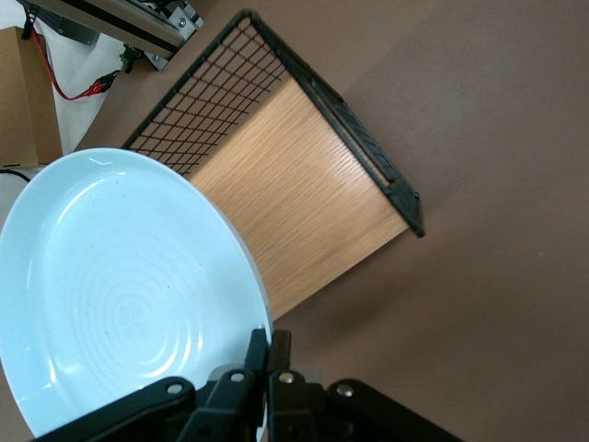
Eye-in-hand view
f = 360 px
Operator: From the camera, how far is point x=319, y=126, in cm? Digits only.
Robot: 28.1
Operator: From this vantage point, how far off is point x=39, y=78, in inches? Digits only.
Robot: 21.1
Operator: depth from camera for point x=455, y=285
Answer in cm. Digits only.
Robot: 41.9
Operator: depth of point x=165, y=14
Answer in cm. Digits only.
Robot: 45.3
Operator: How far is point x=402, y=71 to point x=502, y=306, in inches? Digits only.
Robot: 11.5
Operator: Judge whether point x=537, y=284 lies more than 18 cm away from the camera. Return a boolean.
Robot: True
